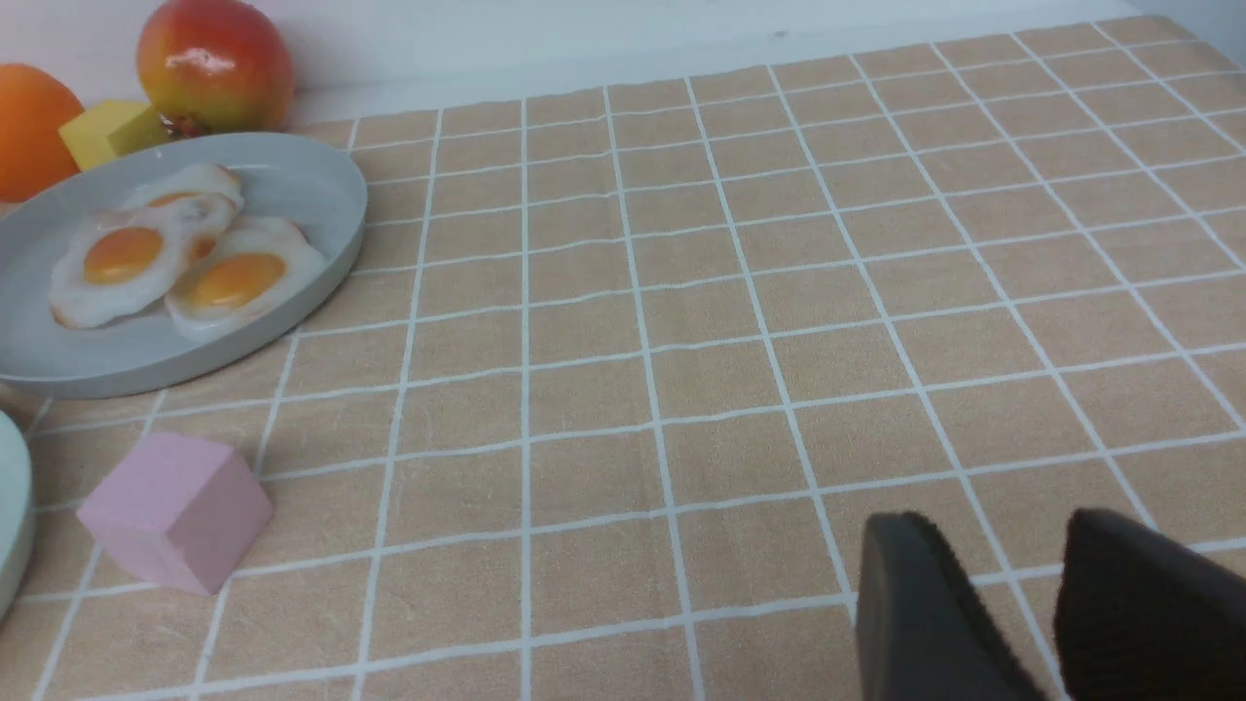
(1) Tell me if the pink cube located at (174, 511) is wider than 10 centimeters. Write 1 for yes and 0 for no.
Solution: 0
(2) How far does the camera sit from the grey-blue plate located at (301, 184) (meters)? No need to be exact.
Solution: Roughly 0.45 meters
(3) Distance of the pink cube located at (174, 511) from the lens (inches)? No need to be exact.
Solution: Roughly 10 inches
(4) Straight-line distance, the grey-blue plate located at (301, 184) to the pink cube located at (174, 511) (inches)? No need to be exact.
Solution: Roughly 9 inches
